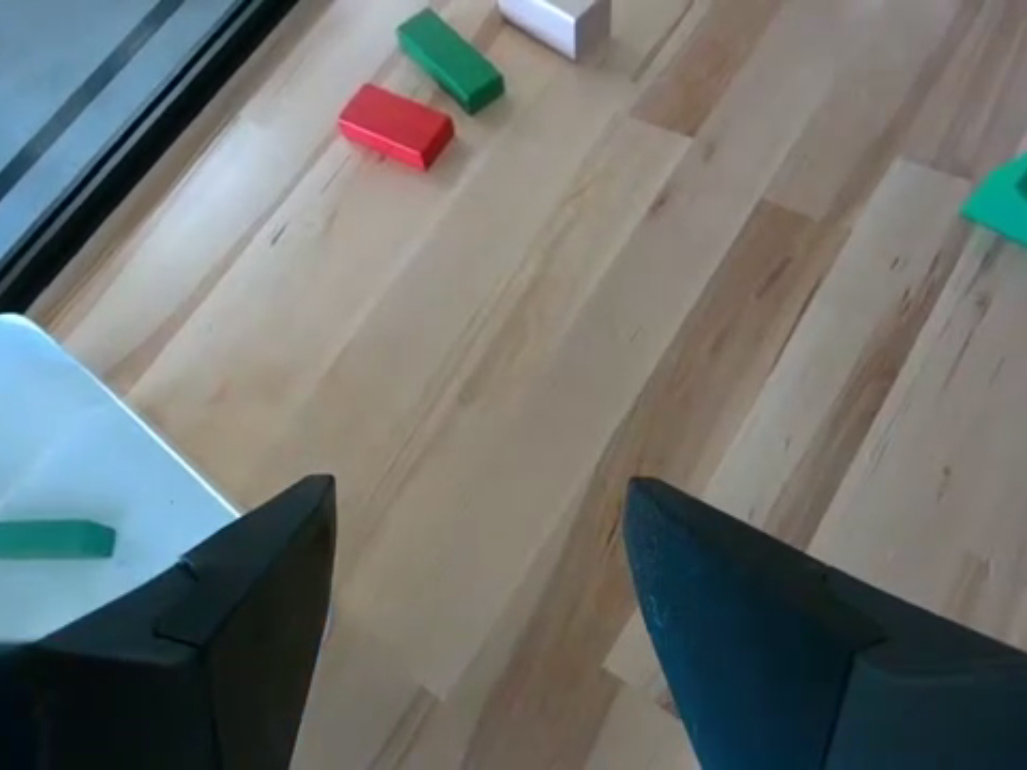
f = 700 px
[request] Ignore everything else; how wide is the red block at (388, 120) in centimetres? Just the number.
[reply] 3.4
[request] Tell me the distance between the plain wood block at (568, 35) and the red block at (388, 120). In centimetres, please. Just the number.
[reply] 10.9
